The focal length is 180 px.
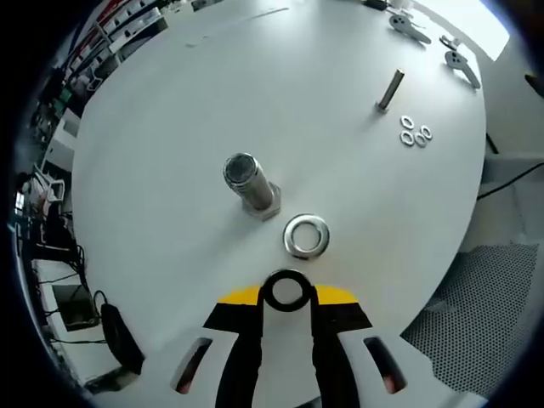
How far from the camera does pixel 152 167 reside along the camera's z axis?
0.168m

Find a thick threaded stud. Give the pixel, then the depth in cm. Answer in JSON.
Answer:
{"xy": [247, 181], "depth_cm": 8.5}

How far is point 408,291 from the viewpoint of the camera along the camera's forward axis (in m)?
0.125

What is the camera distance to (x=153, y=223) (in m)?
0.154

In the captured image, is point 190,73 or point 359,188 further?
point 190,73

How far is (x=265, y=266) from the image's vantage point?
0.140 meters

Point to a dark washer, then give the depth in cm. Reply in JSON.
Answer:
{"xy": [287, 291], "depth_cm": 13.4}

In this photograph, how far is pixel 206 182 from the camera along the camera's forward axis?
0.517 ft

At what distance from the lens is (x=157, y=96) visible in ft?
0.656

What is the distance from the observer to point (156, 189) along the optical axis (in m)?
0.161

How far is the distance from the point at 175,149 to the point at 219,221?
10.5 centimetres

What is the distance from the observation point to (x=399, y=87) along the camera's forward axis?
17.2 centimetres

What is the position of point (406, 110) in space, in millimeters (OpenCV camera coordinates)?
(152, -121, 162)

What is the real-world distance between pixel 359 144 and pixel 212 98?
0.181 metres

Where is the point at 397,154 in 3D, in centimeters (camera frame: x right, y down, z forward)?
(11.4, -5.4, 15.1)

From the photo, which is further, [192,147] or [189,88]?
[189,88]

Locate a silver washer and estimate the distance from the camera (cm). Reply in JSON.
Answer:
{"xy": [306, 236], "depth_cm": 14.2}

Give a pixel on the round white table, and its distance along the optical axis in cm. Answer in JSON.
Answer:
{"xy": [169, 110], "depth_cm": 18.6}

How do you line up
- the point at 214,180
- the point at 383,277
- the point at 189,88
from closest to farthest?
the point at 383,277 → the point at 214,180 → the point at 189,88

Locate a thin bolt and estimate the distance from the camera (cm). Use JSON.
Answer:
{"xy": [391, 91], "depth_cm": 13.0}

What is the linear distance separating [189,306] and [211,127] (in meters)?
0.185

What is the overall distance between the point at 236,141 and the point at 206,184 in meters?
0.051
